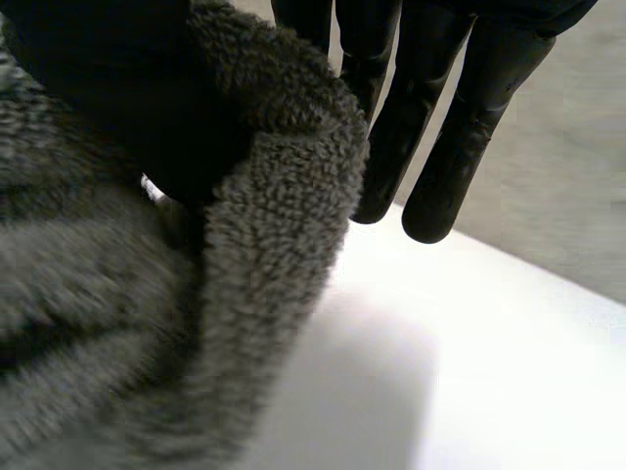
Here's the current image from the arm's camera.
Operator: Say whether the spot at pixel [587, 273] is located less than 1000 mm from the camera that shot this.
Robot: Yes.
Operator: What distance separates the spot at pixel [529, 164] from the camera? Give it in mm.
Robot: The spot at pixel [529, 164] has a depth from the camera of 473 mm.
Operator: Checking: how far is the spot at pixel [499, 271] from my camera right now? Give it in mm.
Robot: The spot at pixel [499, 271] sits 411 mm from the camera.
Operator: From where the camera stands, is the spot at pixel [617, 280] or the spot at pixel [404, 244] closer?
Robot: The spot at pixel [617, 280] and the spot at pixel [404, 244] differ in depth, and the closer of them is the spot at pixel [404, 244].
Operator: How far is the spot at pixel [404, 244] to the spot at pixel [499, 271]? Give it in mm.
Robot: Taking depth into account, the spot at pixel [404, 244] and the spot at pixel [499, 271] are 111 mm apart.
